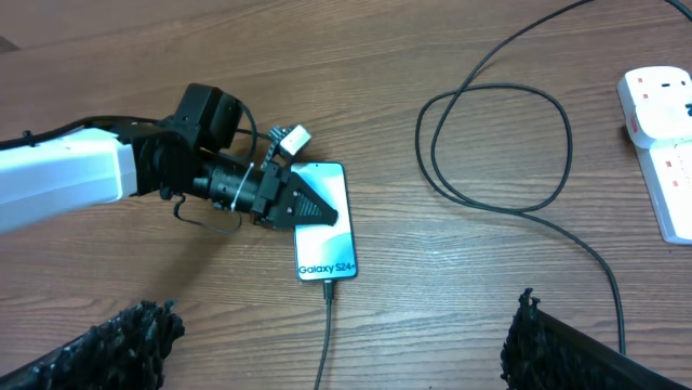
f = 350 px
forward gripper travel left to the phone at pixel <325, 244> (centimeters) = 31
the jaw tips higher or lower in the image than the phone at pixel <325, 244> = lower
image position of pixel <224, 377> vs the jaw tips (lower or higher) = lower
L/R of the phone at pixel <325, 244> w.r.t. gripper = left
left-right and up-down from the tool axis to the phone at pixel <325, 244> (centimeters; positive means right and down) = [-2, 17]
